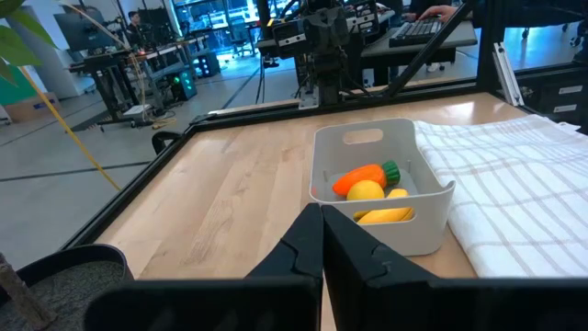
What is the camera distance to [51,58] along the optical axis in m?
4.877

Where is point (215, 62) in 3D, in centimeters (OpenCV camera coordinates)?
(-133.1, -173.6, 488.0)

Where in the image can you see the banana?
[384, 214]

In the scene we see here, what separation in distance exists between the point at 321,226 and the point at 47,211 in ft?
10.199

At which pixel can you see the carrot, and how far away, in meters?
(357,176), 0.393 meters

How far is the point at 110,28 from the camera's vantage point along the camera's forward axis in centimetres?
391.0

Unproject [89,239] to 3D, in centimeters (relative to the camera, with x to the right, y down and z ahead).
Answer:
(-29.5, 10.1, 42.0)

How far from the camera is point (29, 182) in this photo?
3012mm

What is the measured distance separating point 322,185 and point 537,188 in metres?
0.253

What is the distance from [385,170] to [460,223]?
0.115m

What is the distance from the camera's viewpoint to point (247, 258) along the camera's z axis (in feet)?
1.128

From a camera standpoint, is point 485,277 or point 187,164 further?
point 187,164

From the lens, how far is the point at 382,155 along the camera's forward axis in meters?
0.443

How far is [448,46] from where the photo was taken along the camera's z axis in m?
0.875

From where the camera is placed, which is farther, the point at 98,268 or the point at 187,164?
the point at 187,164

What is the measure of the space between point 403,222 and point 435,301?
0.839 ft

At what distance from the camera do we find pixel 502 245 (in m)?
0.282

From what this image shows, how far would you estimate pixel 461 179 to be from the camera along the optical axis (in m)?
0.373

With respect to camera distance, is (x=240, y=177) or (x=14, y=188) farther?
(x=14, y=188)
